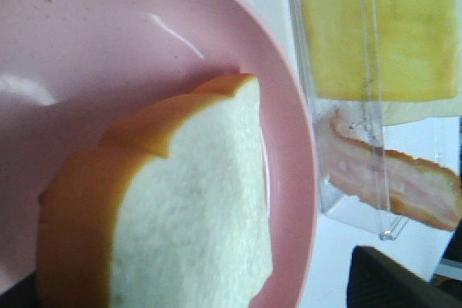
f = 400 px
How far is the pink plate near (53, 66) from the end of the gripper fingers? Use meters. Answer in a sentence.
Distance from the claw tips to the pink plate near (53, 66) is estimated at 0.087 m.
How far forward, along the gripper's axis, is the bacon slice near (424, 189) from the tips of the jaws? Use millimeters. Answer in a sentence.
The axial distance from the jaws to the bacon slice near (424, 189) is 112 mm.
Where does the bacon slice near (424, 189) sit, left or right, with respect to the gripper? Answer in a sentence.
For alignment with the bacon slice near (424, 189), the direction of travel is right.
